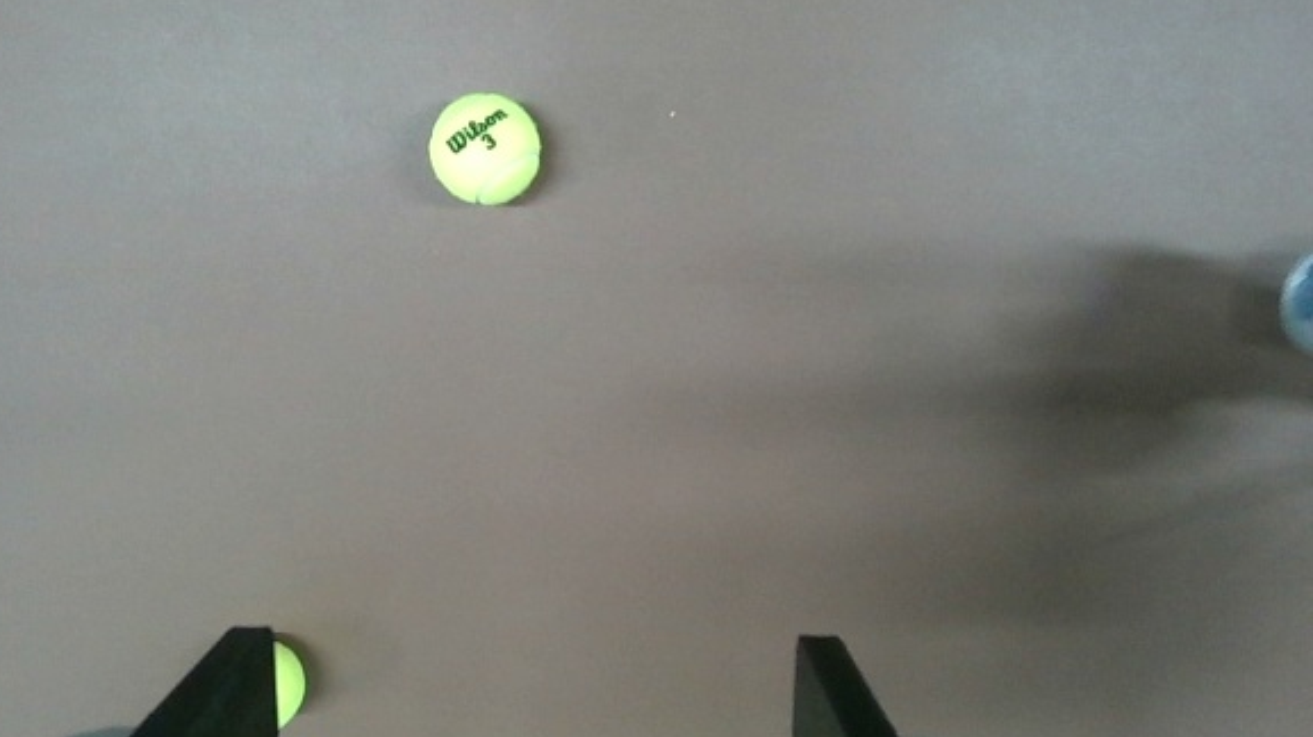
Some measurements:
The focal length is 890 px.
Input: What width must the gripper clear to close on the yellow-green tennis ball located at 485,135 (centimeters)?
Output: 6.8 centimeters
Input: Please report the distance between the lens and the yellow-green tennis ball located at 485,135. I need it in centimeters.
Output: 52.6 centimeters
